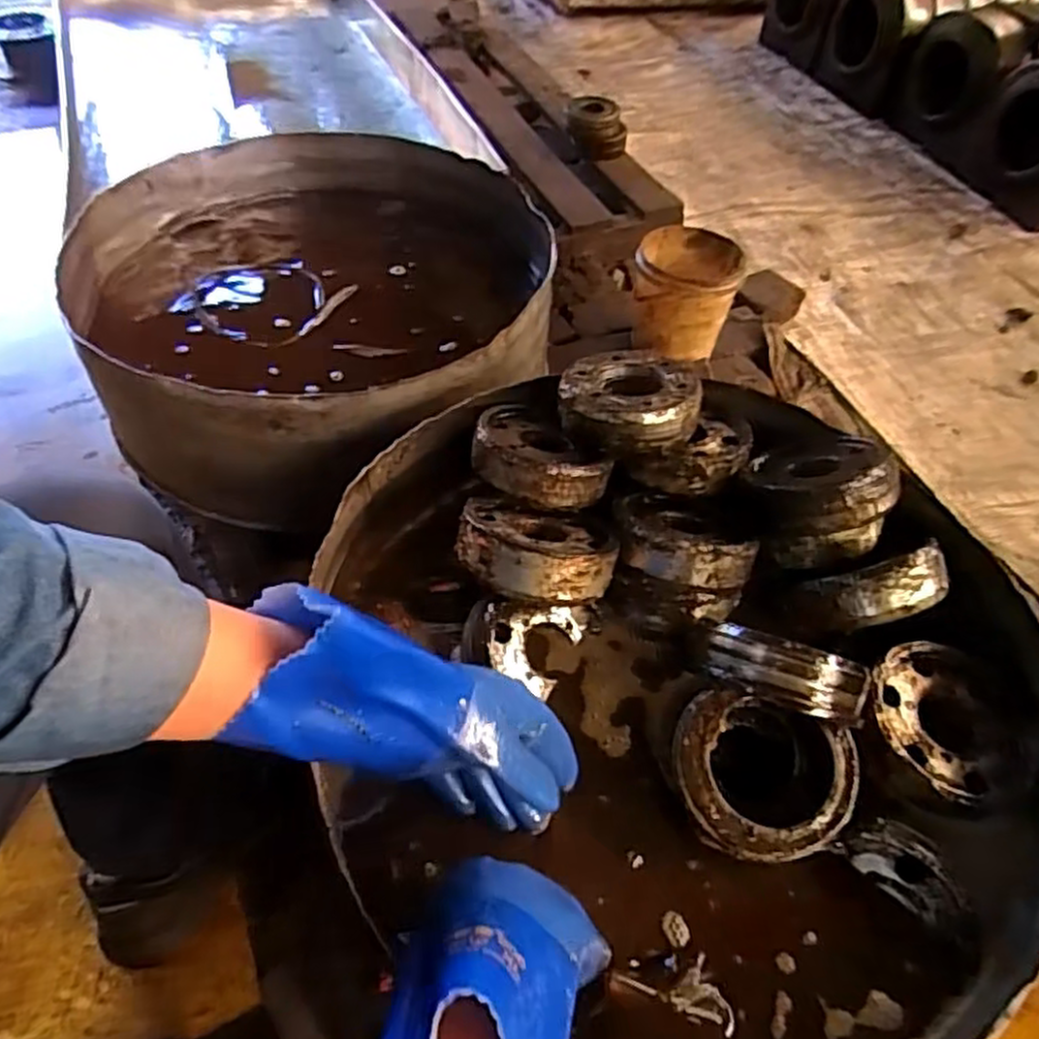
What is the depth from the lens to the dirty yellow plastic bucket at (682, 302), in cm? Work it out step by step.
Opposite edges: (688, 226), (688, 362)
Physical size across the line of sight ≈ 20.5 cm
Size in pixels = 362 - 226 = 136 px
Focal length ≈ 740 px
Distance = focal length × physical size / size in pixels = 740 × 20.5 / 136 = 111.5 cm
